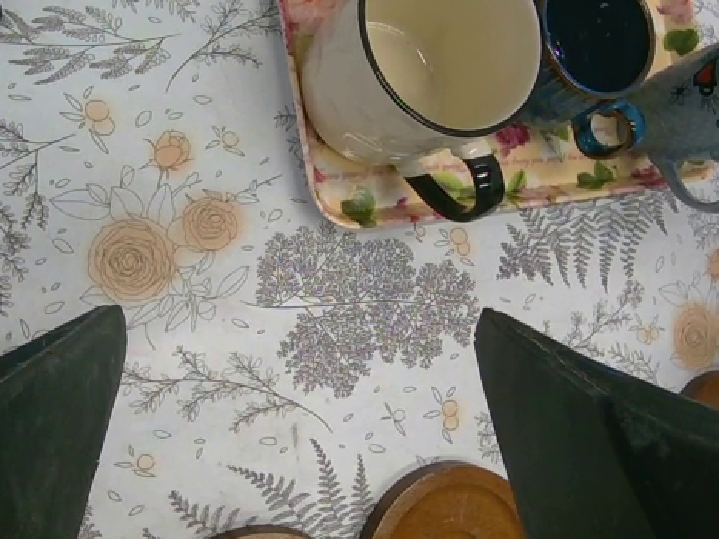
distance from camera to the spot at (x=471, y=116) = 11 inches.
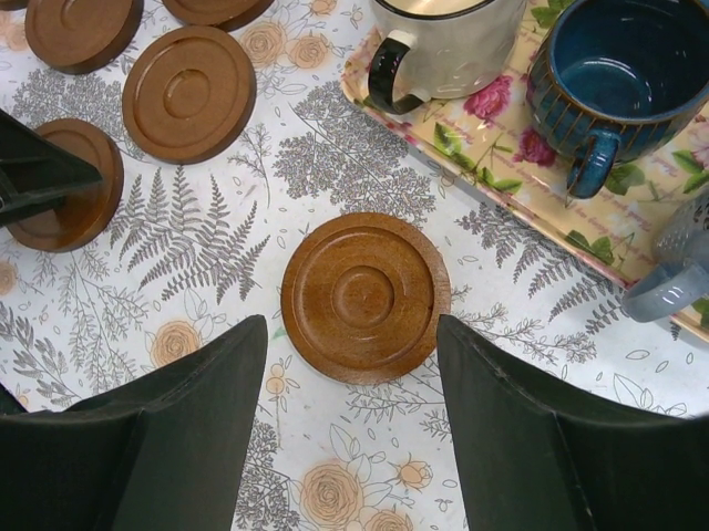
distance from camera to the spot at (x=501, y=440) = 3 inches.
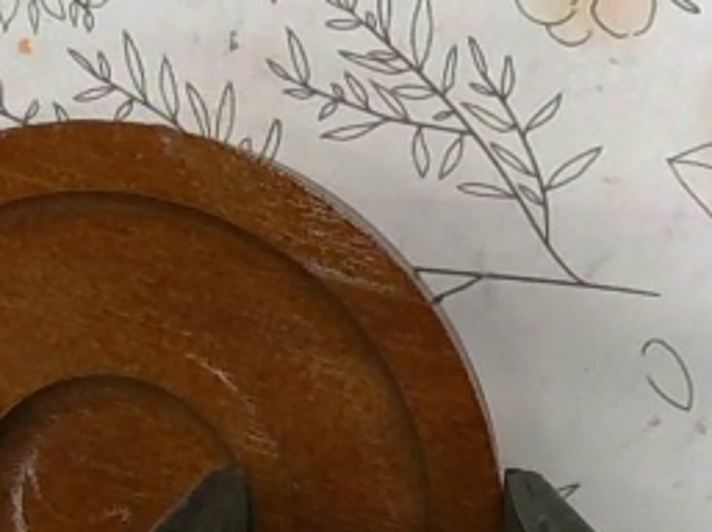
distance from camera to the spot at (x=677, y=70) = 6 inches.
